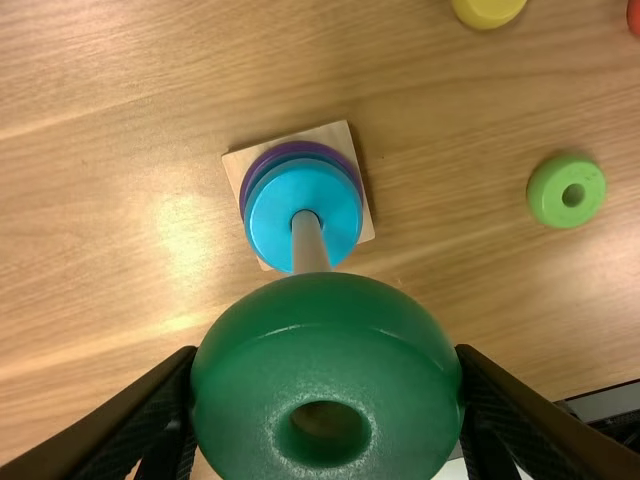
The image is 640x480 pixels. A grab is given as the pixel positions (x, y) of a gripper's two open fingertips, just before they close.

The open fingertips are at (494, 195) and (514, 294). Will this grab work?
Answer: No

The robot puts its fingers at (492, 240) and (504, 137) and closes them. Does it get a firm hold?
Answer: No

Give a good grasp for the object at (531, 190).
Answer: [[538, 235], [582, 141]]

